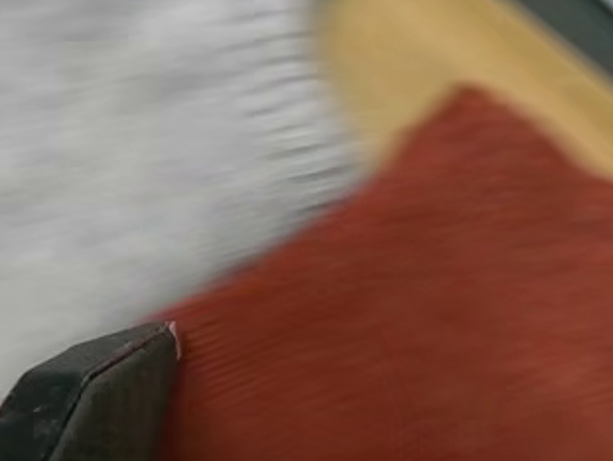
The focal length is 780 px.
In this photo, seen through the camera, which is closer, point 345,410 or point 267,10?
point 345,410

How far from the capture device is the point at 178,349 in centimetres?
10.2

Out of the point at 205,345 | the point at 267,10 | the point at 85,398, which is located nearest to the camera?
the point at 85,398

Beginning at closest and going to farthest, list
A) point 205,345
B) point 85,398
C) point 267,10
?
point 85,398
point 205,345
point 267,10

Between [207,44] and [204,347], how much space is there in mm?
66

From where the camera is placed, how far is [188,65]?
0.145m

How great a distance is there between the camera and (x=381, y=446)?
99 millimetres

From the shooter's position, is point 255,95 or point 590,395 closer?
point 590,395

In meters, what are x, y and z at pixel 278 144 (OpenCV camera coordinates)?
(-0.004, -0.015, 0.135)

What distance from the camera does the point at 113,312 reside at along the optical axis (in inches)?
4.54

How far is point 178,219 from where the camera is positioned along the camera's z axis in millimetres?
124

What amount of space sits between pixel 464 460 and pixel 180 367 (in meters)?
0.039

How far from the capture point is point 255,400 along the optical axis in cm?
10.0

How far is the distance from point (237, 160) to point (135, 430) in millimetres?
58

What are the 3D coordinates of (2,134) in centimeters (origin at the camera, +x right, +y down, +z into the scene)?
(-4.9, -1.5, 13.1)

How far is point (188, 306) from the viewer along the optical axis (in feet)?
0.371

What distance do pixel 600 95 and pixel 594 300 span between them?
0.063 m

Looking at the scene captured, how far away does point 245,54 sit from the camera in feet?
0.484

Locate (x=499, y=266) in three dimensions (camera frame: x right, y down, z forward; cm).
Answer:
(3.0, 0.6, 11.9)

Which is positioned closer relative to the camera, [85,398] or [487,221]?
[85,398]

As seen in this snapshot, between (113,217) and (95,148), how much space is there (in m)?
0.015

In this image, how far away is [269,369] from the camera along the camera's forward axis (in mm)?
103

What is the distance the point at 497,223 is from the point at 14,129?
8.1cm
